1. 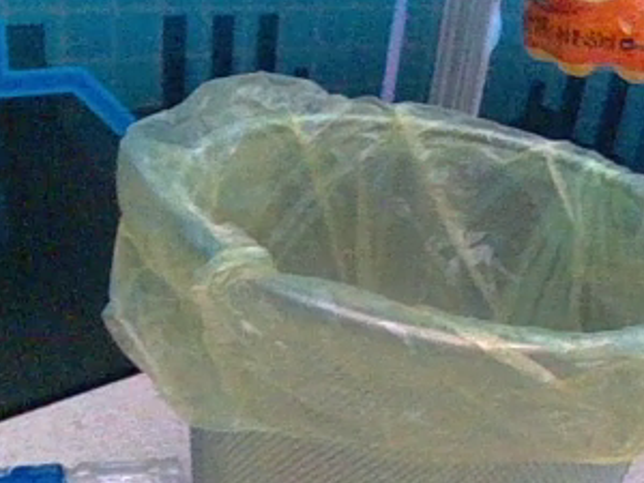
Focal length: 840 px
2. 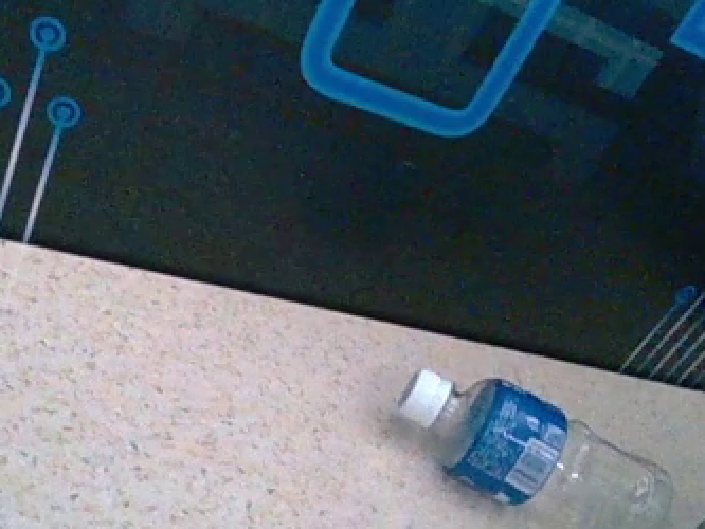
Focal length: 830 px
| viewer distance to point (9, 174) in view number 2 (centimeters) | 45.5 |
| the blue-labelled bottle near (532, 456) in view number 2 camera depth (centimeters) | 45.8 |
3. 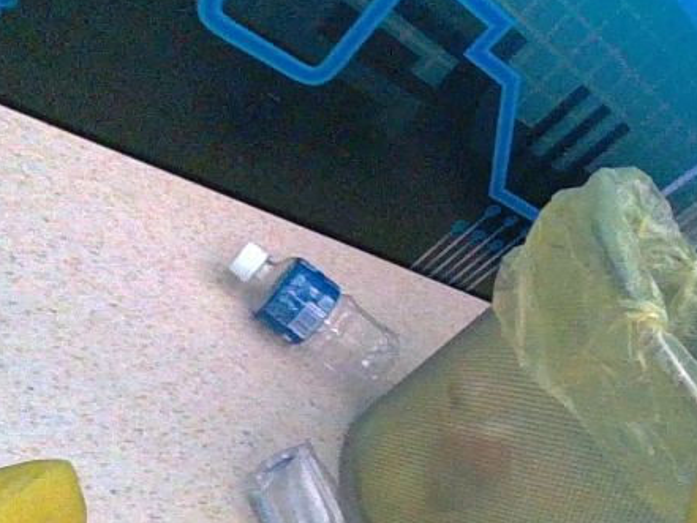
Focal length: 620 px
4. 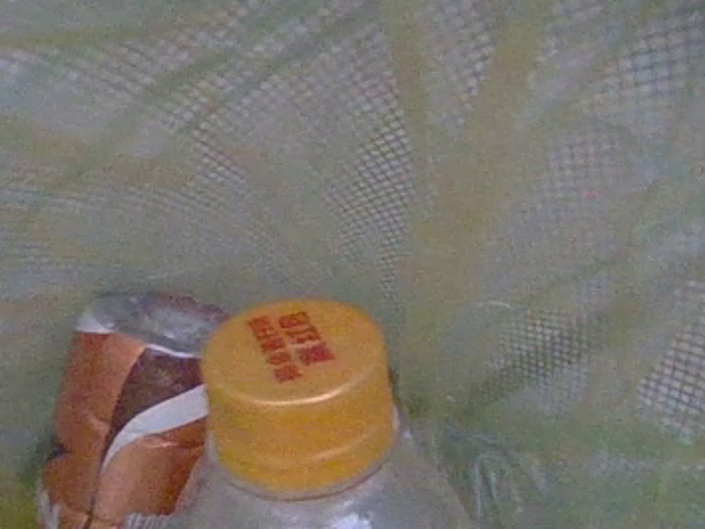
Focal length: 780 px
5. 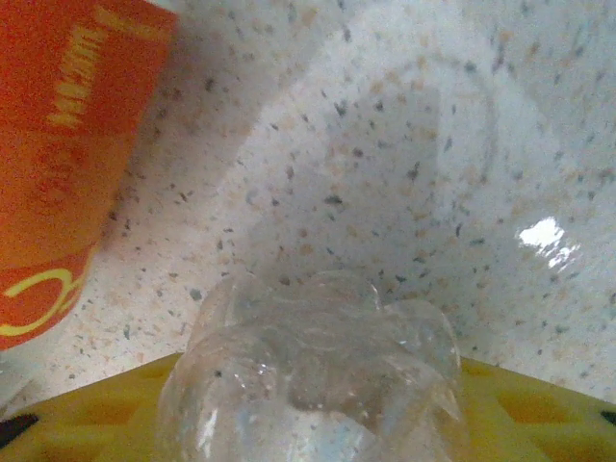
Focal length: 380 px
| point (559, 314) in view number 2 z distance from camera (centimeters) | 65.7 |
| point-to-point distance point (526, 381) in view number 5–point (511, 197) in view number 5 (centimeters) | 4.2 |
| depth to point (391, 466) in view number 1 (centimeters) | 31.7 |
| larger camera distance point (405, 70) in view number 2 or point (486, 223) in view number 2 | point (486, 223) in view number 2 |
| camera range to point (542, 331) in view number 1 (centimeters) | 28.1 |
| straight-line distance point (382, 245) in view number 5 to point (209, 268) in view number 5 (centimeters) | 4.9 |
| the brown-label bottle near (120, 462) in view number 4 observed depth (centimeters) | 22.9 |
